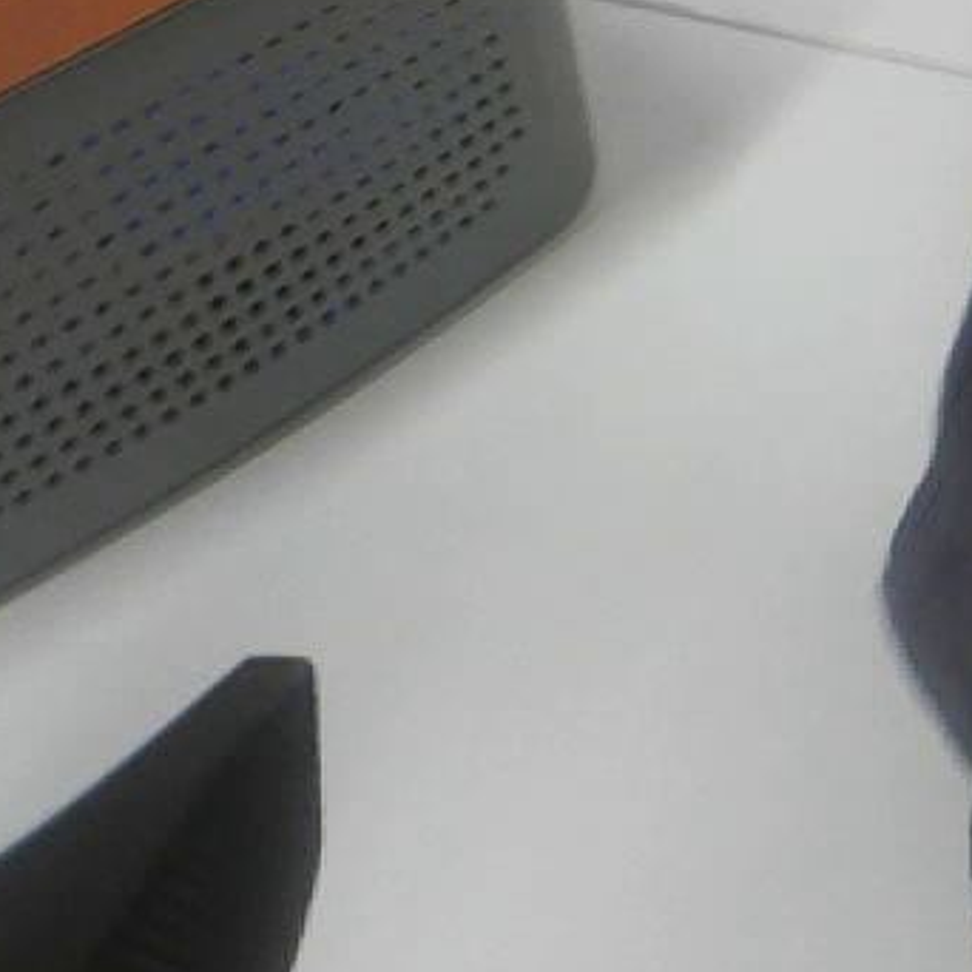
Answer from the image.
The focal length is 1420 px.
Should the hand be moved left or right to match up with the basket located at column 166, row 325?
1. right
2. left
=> 2
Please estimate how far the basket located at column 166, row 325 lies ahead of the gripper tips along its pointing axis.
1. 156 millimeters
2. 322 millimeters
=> 2
